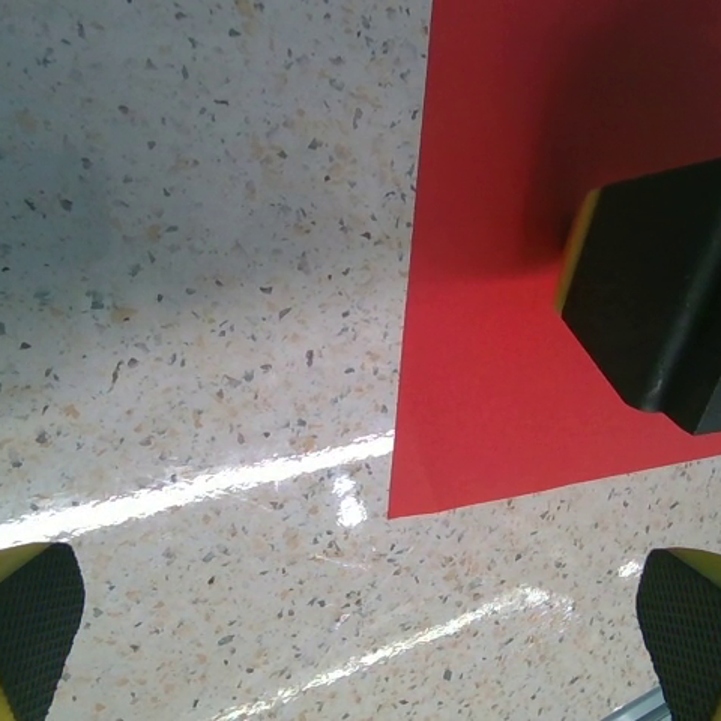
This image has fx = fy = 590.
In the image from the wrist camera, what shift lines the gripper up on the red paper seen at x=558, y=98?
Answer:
0.059 m right, then 0.063 m up
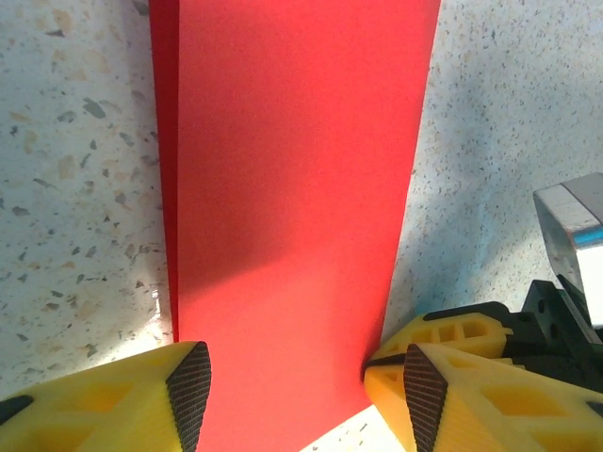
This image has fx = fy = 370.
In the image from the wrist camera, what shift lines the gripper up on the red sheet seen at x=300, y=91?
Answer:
0.003 m left, then 0.058 m up
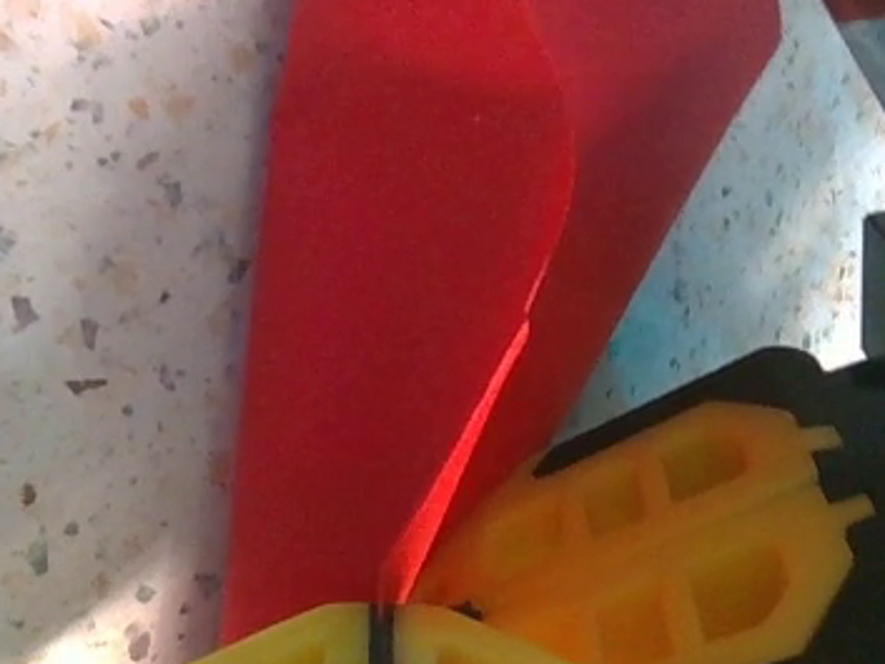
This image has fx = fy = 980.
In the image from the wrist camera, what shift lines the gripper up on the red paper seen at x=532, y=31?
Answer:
0.016 m right, then 0.050 m up
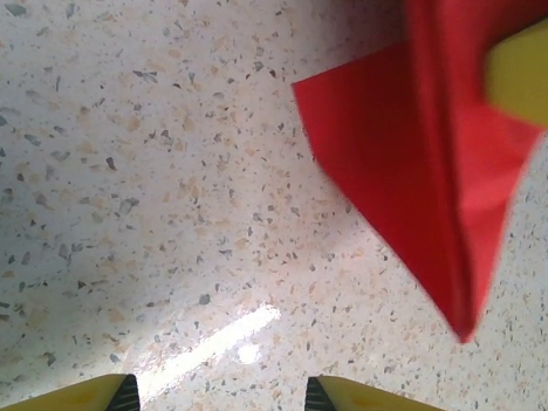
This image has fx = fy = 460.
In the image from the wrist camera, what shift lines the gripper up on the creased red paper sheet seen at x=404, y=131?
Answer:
0.057 m right, then 0.035 m up
